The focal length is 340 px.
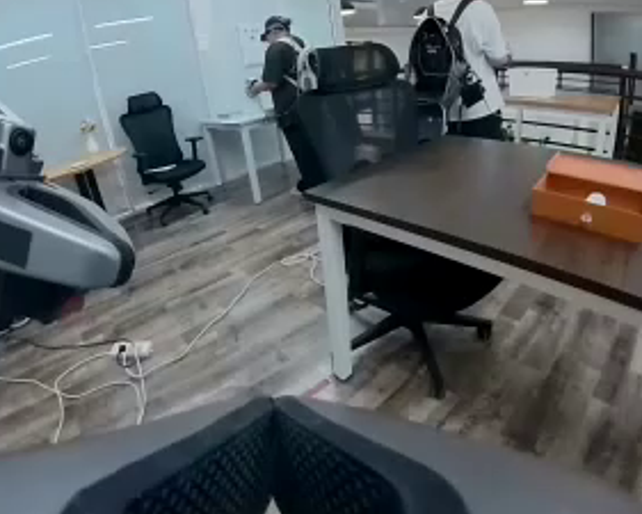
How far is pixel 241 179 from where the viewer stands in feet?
12.189

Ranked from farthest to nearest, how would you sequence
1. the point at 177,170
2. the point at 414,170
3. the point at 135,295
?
the point at 177,170
the point at 135,295
the point at 414,170

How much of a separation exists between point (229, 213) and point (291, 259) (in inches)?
41.57

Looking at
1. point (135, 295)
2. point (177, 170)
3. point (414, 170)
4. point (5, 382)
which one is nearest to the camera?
point (414, 170)

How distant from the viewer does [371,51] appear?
118.6 centimetres

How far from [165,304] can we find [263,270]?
2.050ft

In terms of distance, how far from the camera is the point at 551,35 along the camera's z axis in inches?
172.60

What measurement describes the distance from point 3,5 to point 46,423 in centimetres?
329.3

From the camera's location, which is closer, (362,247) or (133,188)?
(362,247)

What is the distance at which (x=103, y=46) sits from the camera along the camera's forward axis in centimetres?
244.5

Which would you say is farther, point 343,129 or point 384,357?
point 384,357

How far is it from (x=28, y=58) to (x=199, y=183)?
2053mm

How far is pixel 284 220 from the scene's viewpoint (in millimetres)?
2725

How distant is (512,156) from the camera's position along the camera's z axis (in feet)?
3.567

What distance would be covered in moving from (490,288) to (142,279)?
197.5 cm

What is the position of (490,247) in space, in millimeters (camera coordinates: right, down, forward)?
(317, -14, 630)

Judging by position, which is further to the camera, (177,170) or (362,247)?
(177,170)

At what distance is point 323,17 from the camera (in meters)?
3.918

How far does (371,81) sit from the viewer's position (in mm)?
1198

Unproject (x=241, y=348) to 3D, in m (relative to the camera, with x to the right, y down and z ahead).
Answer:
(-0.358, 0.423, 1.529)

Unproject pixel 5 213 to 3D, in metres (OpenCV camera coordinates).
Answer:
(-0.139, -0.018, 0.115)

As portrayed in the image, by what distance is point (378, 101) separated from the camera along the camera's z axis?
4.008 feet

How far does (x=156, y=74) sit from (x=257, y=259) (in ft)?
7.337
